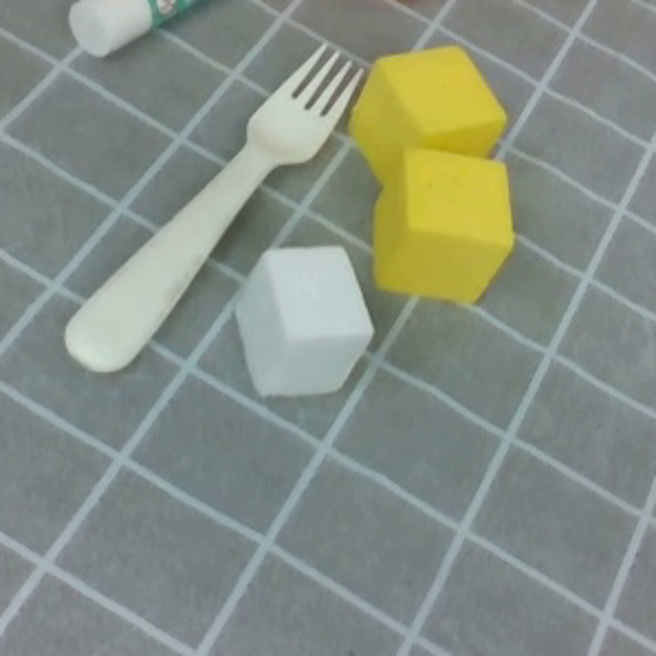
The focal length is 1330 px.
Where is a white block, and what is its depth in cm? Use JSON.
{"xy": [307, 322], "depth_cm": 37.6}
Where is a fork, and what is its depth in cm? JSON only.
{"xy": [119, 320], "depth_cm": 39.1}
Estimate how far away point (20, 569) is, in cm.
35.2
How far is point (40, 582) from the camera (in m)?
0.351
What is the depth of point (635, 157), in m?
0.506
